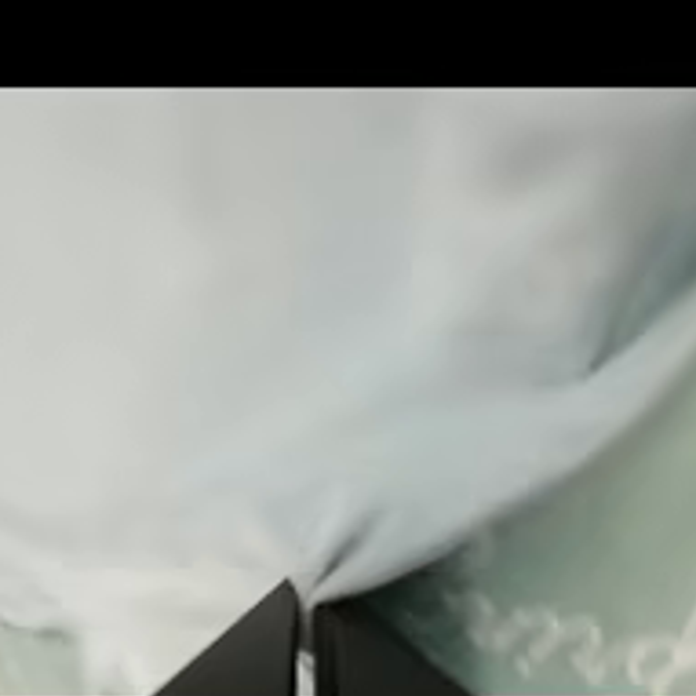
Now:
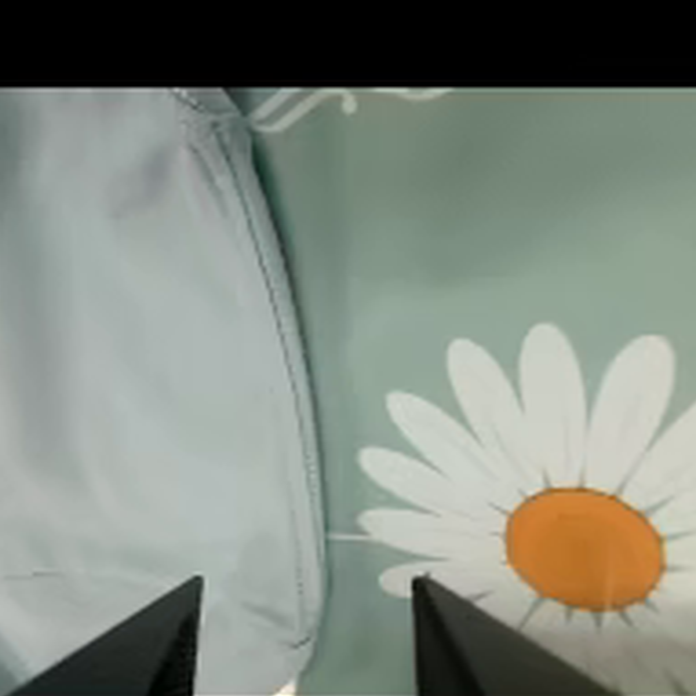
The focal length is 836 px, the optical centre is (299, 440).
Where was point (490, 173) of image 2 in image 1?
out of view
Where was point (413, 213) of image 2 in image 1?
out of view
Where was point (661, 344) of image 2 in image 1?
out of view
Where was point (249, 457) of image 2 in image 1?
out of view
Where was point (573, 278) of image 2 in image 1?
out of view
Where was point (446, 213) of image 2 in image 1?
out of view
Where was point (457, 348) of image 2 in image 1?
out of view
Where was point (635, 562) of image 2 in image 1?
out of view
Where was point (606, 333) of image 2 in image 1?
out of view
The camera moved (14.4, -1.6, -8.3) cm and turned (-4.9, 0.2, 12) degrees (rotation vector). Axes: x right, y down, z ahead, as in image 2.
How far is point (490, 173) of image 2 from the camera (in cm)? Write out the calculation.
Match in image 1: out of view, so can't triangulate
Estimated depth ≈ 17.0 cm
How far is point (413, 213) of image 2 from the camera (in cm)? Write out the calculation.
Match in image 1: out of view, so can't triangulate
Estimated depth ≈ 18.2 cm
